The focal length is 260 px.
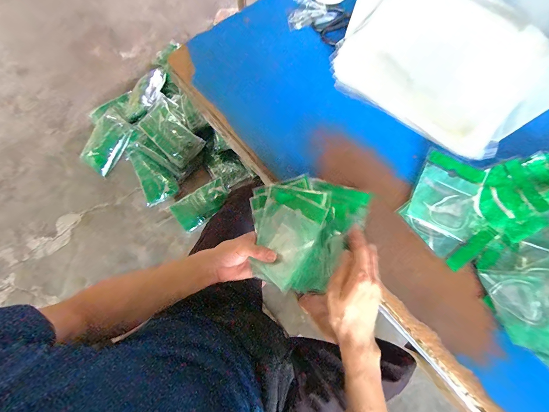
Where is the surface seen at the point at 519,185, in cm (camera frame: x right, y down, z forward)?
(43.0, -3.5, 46.5)

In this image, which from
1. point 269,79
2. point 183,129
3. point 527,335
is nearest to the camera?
point 527,335

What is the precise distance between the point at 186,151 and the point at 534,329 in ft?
3.791

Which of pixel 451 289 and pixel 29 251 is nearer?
pixel 451 289

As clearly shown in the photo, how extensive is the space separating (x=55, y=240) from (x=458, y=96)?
154.4 centimetres

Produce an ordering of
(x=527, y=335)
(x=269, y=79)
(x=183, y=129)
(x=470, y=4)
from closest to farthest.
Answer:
1. (x=527, y=335)
2. (x=269, y=79)
3. (x=470, y=4)
4. (x=183, y=129)

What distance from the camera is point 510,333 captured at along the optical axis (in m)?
0.402

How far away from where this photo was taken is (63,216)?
115.0 centimetres

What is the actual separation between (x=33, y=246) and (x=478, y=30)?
169.7 centimetres

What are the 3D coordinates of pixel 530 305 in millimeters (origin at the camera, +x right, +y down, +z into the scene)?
(390, 153, 405)

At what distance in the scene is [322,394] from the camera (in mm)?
561

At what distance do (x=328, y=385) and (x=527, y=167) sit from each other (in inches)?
22.53

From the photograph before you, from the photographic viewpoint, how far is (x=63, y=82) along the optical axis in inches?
51.70

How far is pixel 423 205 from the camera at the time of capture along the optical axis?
46.4 cm

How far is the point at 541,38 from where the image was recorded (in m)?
0.555

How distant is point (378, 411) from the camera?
335 mm

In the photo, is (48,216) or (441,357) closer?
(441,357)

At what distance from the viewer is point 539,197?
45.3 cm

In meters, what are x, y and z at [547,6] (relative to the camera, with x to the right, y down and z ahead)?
(0.545, -0.398, 0.529)

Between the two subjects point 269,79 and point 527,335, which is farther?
point 269,79

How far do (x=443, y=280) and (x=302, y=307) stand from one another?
0.740m

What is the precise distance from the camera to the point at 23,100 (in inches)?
50.23

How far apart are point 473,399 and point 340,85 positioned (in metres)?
0.571
